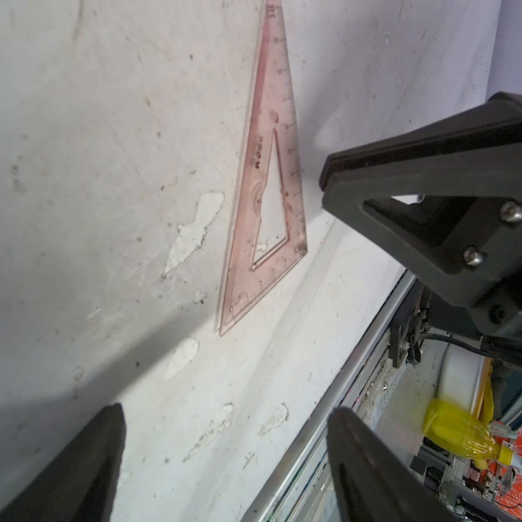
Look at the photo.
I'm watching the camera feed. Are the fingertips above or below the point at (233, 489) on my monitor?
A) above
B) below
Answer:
A
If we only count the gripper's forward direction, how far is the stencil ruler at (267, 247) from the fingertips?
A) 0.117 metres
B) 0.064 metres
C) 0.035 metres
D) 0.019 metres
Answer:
B
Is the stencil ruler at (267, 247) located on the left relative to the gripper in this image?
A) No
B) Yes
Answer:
A
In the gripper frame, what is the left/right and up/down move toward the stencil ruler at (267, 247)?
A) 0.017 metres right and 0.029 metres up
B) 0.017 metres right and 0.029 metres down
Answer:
A
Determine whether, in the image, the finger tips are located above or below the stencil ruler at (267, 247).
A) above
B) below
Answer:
B
